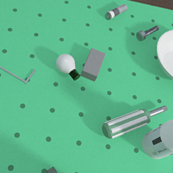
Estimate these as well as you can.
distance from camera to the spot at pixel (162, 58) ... 18.4 in.
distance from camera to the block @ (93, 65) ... 15.9 in.
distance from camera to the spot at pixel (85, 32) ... 18.0 in.
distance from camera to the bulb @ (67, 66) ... 15.1 in.
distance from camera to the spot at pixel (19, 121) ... 14.0 in.
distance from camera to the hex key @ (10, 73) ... 15.0 in.
